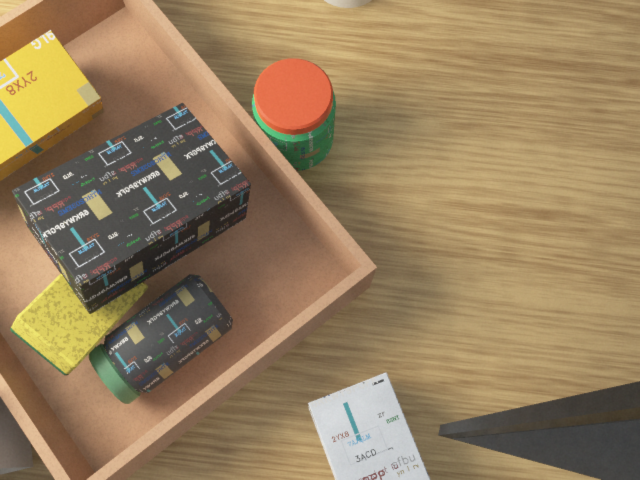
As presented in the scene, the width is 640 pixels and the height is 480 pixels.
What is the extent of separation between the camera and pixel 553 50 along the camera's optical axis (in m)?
0.741

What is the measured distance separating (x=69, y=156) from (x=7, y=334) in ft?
0.588

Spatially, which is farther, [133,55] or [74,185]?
[133,55]

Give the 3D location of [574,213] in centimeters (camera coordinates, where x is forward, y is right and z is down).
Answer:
(68.9, 24.7, -2.6)

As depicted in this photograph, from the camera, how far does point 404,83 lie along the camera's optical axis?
727mm

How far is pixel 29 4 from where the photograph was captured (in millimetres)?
662

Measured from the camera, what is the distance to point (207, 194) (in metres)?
0.574

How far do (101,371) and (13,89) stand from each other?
0.815 ft

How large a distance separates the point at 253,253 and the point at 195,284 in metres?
0.085

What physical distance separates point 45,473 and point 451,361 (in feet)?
1.213

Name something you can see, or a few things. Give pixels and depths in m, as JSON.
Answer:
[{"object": "sponge", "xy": [68, 324], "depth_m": 0.569}]

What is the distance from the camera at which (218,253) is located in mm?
670

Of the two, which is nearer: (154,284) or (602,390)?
(602,390)

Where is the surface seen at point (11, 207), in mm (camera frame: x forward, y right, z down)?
(680, -295, -31)

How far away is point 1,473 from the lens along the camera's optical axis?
1.977 ft

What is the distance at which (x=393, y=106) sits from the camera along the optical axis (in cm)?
72.0

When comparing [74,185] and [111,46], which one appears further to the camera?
[111,46]

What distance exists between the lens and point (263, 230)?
677 millimetres
